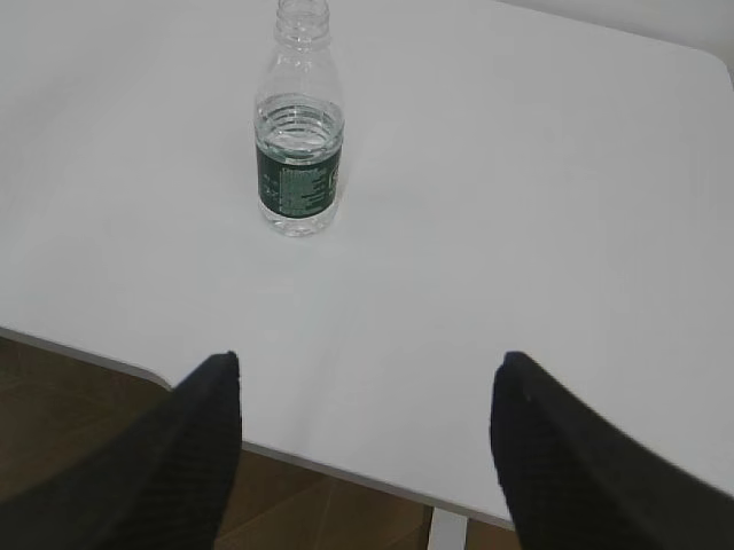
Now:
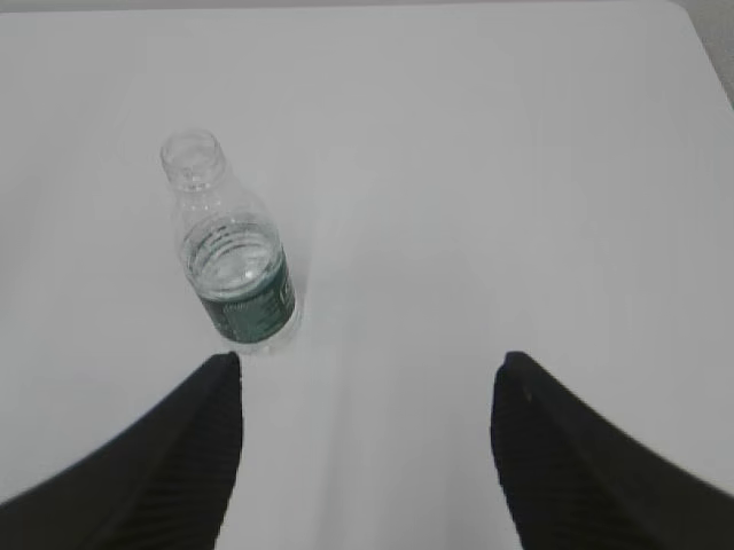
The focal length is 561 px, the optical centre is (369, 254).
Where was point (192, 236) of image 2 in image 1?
[275, 89]
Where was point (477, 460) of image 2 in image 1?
[467, 365]
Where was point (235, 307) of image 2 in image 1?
[291, 172]
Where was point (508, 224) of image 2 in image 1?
[535, 188]
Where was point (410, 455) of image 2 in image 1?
[408, 347]
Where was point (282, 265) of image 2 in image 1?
[339, 150]
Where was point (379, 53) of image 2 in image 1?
[447, 22]
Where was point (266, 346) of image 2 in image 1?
[301, 226]
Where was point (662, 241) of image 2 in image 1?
[667, 235]
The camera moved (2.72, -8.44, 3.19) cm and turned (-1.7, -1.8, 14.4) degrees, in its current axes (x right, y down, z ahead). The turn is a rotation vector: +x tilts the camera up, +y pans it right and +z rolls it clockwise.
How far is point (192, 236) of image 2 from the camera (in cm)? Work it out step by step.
In image 1: (275, 89)
Lens distortion: small
Without the rotation = (275, 89) rotated by (1.7, 1.8, -14.4) degrees = (252, 99)
Shift in y = 99 - 236 = -137 px
Pixels from centre = 99 - 254 = -155 px
Depth = (focal length · move down - pixels from centre · move ahead) / shift = (561 · (-8.44) - (-155) · 3.19) / (-137) = (-4734.84 - (-494.45)) / (-137) = -4240.39 / (-137) = 31.0 cm
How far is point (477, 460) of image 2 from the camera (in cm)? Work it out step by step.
In image 1: (467, 365)
Lens distortion: small
Without the rotation = (467, 365) rotated by (1.7, 1.8, -14.4) degrees = (507, 319)
Shift in y = 319 - 460 = -141 px
Pixels from centre = 319 - 254 = 65 px
Depth = (focal length · move down - pixels from centre · move ahead) / shift = (561 · (-8.44) - 65 · 3.19) / (-141) = (-4734.84 - 207.35) / (-141) = -4942.19 / (-141) = 35.1 cm
